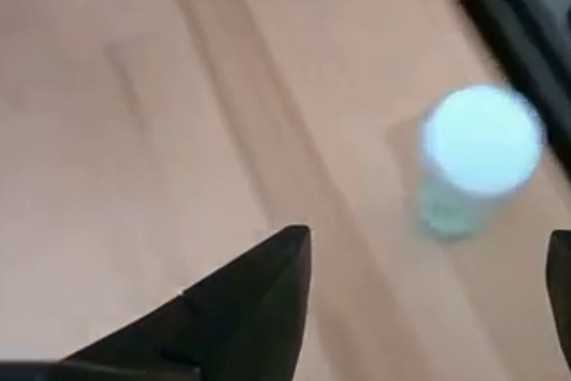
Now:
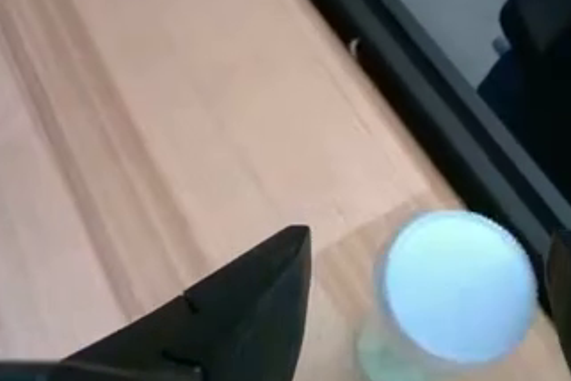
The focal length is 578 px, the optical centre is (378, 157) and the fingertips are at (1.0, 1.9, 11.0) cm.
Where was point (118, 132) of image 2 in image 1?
[240, 20]
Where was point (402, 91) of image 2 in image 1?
[478, 1]
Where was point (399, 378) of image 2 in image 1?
[447, 223]
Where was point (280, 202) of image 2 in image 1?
[363, 83]
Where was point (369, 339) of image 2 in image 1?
[426, 192]
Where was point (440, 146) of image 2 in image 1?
[506, 53]
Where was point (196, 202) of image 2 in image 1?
[298, 78]
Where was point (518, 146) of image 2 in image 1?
out of view
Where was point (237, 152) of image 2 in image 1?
[332, 40]
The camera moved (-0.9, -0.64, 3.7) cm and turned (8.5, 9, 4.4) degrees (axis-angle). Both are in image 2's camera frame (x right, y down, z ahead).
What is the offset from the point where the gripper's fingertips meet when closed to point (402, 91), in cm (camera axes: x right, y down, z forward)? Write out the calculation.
In image 1: (478, 1)
Lens distortion: small
Without the rotation = (478, 1) rotated by (-8.5, -9, -4.4) degrees = (376, 88)
Disparity in x = 376 - 402 = -26 px
Pixels from centre = 376 - 378 = -2 px
Depth = (focal length * move right - pixels from centre * move ahead) / disparity = (578 * (-0.9) - (-2) * 3.7) / (-26) = (-520.2 - (-7.4)) / (-26) = -512.8 / (-26) = 19.7 cm
Right of the camera = (x - centre x) * depth / focal length = (402 - 378) * 19.7 / 578 = 0.8 cm
Down from the camera = (y - centre y) * depth / focal length = (91 - 157) * 19.7 / 578 = -2.2 cm
From the fingertips = (right, down, depth) - fingertips = (0.8, -2.2, 19.7) - (1.0, 1.9, 11.0) = (-0.2, -4.1, 8.7) cm
Between the fingers? no
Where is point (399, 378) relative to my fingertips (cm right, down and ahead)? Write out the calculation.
In image 1: (447, 223)
Lens distortion: small
Without the rotation = (447, 223) rotated by (-8.5, -9, -4.4) degrees = (365, 309)
Disparity in y = 309 - 378 = -69 px
Pixels from centre = 309 - 157 = 152 px
Depth = (focal length * move down - pixels from centre * move ahead) / disparity = (578 * (-0.64) - 152 * 3.7) / (-69) = (-369.92 - 562.4) / (-69) = -932.32 / (-69) = 13.5 cm
Right of the camera = (x - centre x) * depth / focal length = (399 - 378) * 13.5 / 578 = 0.5 cm
Down from the camera = (y - centre y) * depth / focal length = (378 - 157) * 13.5 / 578 = 5.2 cm
From the fingertips = (right, down, depth) - fingertips = (0.5, 5.2, 13.5) - (1.0, 1.9, 11.0) = (-0.5, 3.3, 2.5) cm
Between the fingers? no
